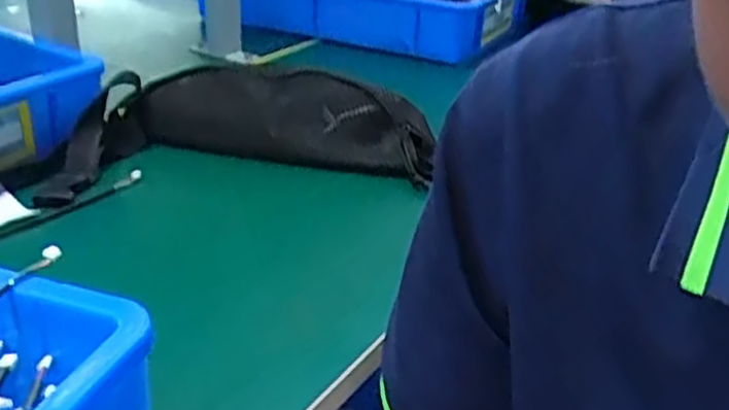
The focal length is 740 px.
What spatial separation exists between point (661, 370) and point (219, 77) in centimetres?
47.5

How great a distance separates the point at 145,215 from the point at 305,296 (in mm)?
148

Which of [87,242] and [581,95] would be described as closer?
[581,95]

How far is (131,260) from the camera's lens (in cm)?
59.6

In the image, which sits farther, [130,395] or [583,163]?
[130,395]

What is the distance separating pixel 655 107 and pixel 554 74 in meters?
0.041

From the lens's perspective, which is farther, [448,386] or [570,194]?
[448,386]

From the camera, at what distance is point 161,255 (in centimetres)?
60.5

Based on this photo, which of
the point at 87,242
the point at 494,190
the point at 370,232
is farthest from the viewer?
the point at 370,232

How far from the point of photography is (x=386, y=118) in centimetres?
64.1

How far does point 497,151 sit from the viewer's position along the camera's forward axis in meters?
0.292

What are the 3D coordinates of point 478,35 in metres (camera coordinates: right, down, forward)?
(0.141, -0.210, 0.917)

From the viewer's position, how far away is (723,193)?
0.780 ft

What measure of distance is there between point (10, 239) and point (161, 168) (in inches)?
5.34

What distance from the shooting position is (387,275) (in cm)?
64.4

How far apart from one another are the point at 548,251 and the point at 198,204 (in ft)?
1.303

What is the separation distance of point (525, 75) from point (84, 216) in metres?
0.396

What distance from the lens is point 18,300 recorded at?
338 mm

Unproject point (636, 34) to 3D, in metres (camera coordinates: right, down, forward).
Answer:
(0.101, -0.063, 0.274)

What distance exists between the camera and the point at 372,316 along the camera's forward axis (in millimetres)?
649

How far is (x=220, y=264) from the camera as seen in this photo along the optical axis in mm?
628

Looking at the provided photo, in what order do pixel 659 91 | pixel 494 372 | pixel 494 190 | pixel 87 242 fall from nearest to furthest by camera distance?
1. pixel 659 91
2. pixel 494 190
3. pixel 494 372
4. pixel 87 242

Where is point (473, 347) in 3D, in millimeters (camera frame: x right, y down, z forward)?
(49, 64, 333)
